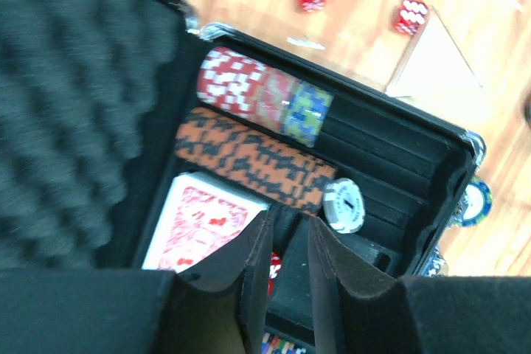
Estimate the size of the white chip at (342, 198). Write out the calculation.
Real span ≈ 4.0 cm
Edge pixels: (338, 178), (349, 233)
Span in pixels = √((349 - 338)² + (233 - 178)²) = 56 px
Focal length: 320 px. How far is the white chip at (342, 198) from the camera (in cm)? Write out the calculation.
Distance = focal length × real span / span in pixels = 320 × 4.0 / 56 = 22.9 cm
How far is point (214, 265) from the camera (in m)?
0.08
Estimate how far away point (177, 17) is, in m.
0.20
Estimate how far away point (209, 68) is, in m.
0.20
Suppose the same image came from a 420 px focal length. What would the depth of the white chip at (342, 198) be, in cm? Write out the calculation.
Distance = focal length × real span / span in pixels = 420 × 4.0 / 56 = 30.0 cm
